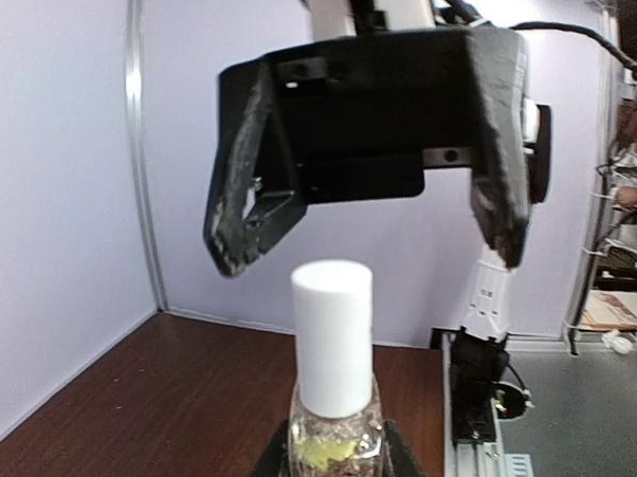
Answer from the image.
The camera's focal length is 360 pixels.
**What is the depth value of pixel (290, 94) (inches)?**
Roughly 5.4 in.

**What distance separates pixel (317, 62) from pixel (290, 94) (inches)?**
0.8 in

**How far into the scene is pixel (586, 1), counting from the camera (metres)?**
Its depth is about 0.427 m.

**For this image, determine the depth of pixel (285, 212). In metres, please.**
About 0.132 m.

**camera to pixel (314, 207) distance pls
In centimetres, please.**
I'd estimate 71.2 cm.

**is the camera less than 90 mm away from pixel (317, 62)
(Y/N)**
N.

